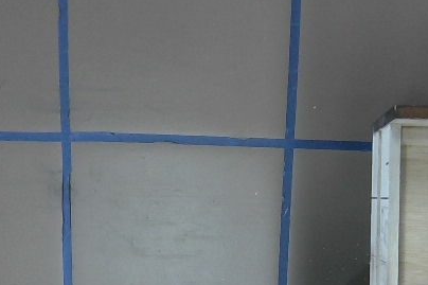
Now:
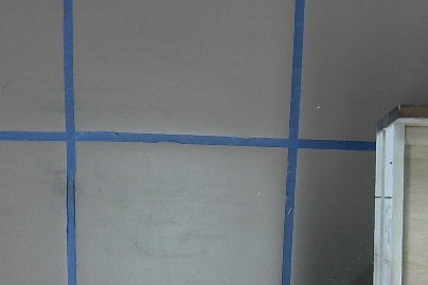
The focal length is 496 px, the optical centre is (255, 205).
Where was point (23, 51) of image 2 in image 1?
[18, 51]
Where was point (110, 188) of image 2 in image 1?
[106, 188]
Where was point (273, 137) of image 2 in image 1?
[270, 137]
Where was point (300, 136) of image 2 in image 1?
[296, 136]
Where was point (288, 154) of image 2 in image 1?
[284, 154]
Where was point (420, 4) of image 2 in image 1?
[416, 4]
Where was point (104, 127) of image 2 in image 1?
[100, 128]
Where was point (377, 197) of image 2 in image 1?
[373, 198]
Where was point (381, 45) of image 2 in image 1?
[378, 45]
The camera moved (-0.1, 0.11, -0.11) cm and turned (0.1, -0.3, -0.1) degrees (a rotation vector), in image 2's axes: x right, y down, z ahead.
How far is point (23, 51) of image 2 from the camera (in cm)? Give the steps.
In image 1: (18, 51)
Lens distortion: small
With the camera's turn undone = (18, 51) rotated by (-0.1, 0.3, 0.1) degrees = (22, 52)
Disparity in x = 22 - 23 = -1 px, too small to triangulate
Depth: about 51.8 cm
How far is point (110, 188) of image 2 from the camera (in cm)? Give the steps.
In image 1: (106, 188)
Lens distortion: small
With the camera's turn undone = (106, 188) rotated by (-0.1, 0.3, 0.1) degrees = (109, 189)
Disparity in x = 109 - 110 = -1 px, too small to triangulate
Depth: about 53.3 cm
